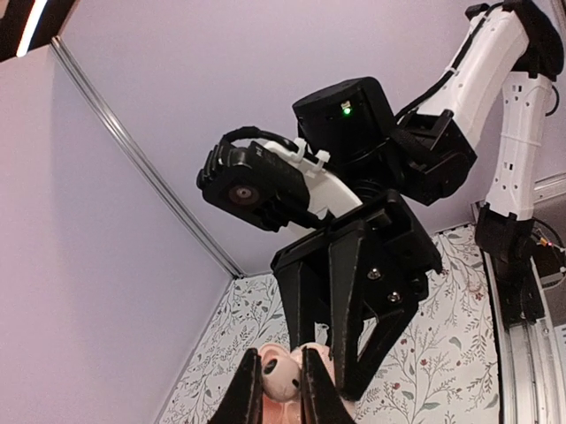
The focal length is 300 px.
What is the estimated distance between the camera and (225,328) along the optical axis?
0.743 m

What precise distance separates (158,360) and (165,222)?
1.278 feet

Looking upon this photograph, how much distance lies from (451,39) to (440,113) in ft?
1.005

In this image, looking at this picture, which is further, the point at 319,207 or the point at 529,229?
the point at 529,229

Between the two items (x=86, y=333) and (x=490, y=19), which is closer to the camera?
(x=490, y=19)

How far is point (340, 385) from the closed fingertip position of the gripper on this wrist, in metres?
0.037

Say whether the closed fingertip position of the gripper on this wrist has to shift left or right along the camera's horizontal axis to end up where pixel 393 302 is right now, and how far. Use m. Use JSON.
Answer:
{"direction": "right", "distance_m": 0.062}

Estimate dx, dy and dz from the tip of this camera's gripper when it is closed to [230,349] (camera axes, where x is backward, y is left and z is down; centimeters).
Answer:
(-57.4, 12.1, 29.0)

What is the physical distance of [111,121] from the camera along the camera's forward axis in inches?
29.15

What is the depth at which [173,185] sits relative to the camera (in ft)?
2.735

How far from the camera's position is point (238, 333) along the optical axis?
2.307 feet

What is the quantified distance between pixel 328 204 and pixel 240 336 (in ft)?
2.007

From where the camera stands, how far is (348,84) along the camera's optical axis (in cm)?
21.1

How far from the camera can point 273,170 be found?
0.470 ft

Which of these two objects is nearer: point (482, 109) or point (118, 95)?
point (482, 109)

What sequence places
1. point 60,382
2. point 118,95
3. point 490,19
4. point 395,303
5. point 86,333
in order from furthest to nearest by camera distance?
point 118,95 → point 86,333 → point 60,382 → point 490,19 → point 395,303

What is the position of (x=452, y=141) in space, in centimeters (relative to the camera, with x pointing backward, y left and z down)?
(-23.3, -15.2, -5.9)

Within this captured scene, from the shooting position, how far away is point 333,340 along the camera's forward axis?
126mm

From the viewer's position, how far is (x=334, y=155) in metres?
0.221

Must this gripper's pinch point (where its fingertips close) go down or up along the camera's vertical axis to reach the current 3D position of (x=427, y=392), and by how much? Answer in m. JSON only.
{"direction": "down", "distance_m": 0.218}

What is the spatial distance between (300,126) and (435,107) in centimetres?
13.6

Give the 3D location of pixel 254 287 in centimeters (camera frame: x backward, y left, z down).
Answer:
(-82.4, 7.3, 22.3)

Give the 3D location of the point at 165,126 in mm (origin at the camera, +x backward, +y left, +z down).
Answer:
(-718, 294, -209)

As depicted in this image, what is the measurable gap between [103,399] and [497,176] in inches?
34.36

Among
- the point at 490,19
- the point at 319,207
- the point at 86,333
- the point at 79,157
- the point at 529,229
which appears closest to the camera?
the point at 319,207

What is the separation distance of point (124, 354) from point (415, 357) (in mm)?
633

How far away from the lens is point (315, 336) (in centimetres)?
14.8
